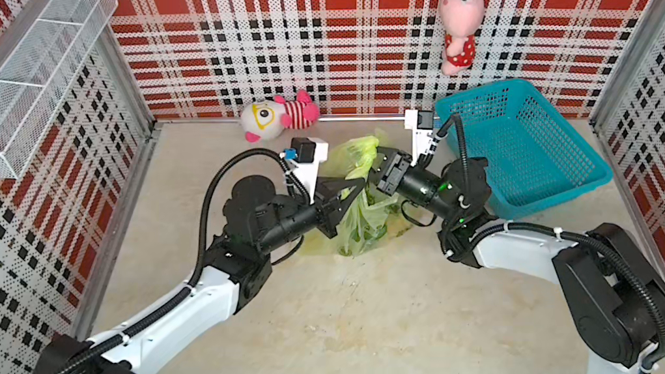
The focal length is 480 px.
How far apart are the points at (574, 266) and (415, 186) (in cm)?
29.2
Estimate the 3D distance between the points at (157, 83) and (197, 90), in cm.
9.5
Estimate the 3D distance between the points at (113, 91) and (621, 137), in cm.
124.1
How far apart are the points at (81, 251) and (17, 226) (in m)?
0.20
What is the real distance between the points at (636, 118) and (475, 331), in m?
0.65
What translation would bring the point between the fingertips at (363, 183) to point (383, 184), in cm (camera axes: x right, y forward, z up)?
3.1, -1.8, 0.0
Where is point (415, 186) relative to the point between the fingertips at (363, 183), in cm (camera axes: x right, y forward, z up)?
8.2, -0.5, -0.4
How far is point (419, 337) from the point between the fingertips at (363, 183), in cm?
33.4
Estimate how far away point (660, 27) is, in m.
1.02
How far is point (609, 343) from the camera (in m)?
0.51
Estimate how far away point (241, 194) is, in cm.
61.7
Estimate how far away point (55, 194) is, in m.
0.92
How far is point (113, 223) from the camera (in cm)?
111.0
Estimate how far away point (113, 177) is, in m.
1.13
